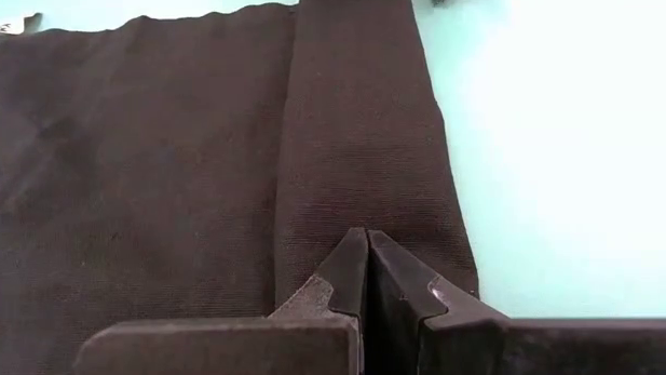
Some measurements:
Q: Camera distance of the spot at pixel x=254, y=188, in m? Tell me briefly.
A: From where the picture was taken, the spot at pixel x=254, y=188 is about 0.190 m away.
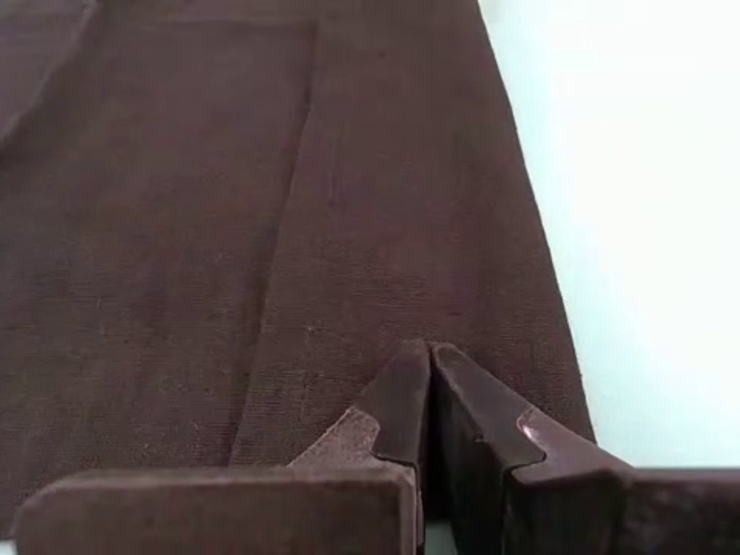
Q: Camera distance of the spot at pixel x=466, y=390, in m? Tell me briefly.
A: From where the picture was taken, the spot at pixel x=466, y=390 is about 0.081 m away.
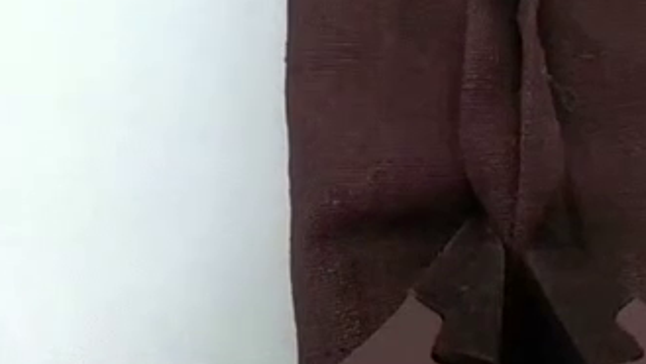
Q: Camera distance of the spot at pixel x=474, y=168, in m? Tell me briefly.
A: From where the picture was taken, the spot at pixel x=474, y=168 is about 0.119 m away.
